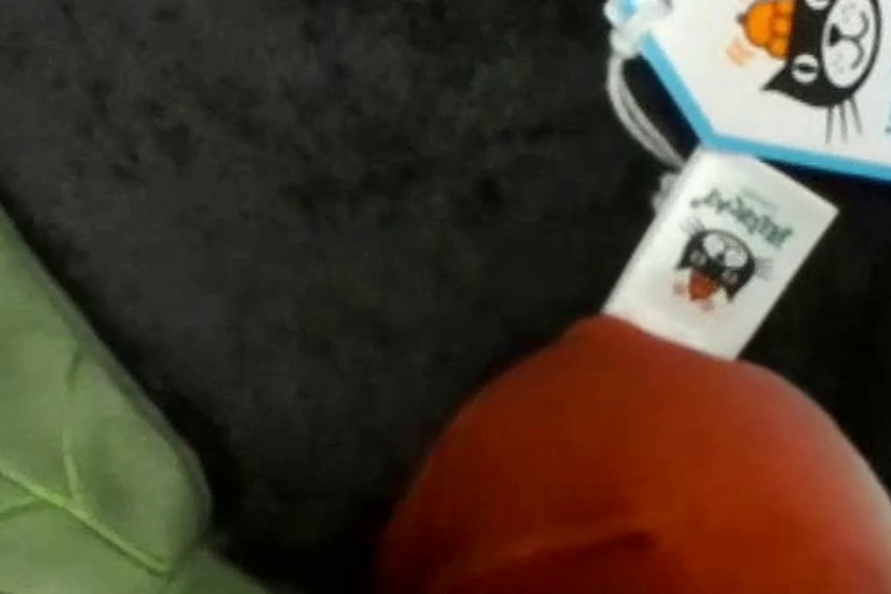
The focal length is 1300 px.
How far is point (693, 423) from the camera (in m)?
0.14
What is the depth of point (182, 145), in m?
0.17
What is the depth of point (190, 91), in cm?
17.3
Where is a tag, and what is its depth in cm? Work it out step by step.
Location: (739, 221)
Edges: (654, 221), (782, 290)
Size in the image = sqrt((782 - 654)**2 + (290 - 221)**2) = 145 px
Physical size ~ 2.0 cm
Distance = focal length * physical size / size in the image = 1300 * 2.0 / 145 = 17.9 cm
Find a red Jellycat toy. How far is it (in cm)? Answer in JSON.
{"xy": [653, 587], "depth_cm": 13.3}
